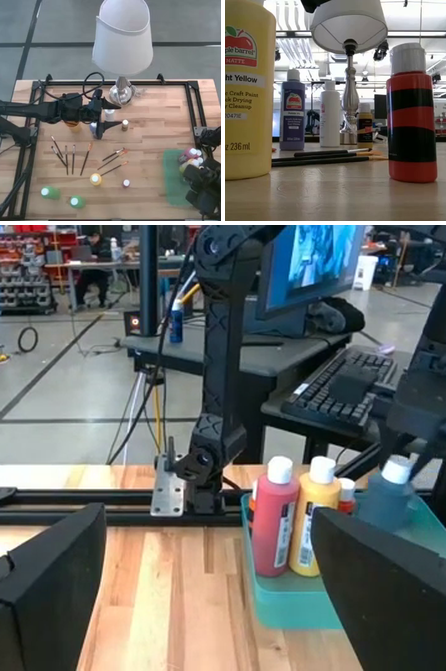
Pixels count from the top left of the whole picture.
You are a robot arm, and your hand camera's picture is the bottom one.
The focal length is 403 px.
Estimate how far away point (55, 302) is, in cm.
565.9
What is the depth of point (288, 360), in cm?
88.8
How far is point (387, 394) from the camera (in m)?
0.42
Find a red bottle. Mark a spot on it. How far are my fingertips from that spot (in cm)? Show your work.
Where the fingertips would meet: pixel (210, 521), depth ≈ 11.0 cm
Red bottle: pixel (274, 522), depth ≈ 48.4 cm
Forward = object depth - fingertip depth = 48.4 - 11.0 = 37.4 cm
Right of the fingertips ≈ 11.2 cm
Down from the fingertips ≈ 6.7 cm
Distance = √(forward² + right² + down²) = √(37.4² + 11.2² + 6.7²) = 39.6 cm
